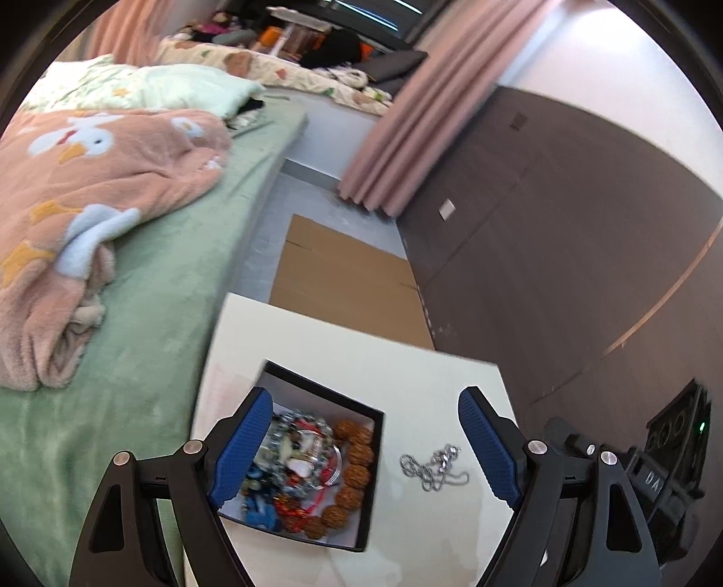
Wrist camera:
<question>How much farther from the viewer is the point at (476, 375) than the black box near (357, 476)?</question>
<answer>About 23.5 centimeters</answer>
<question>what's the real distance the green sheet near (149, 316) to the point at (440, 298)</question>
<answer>About 111.8 centimeters</answer>
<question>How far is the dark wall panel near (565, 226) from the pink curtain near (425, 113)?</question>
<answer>About 95.5 centimeters</answer>
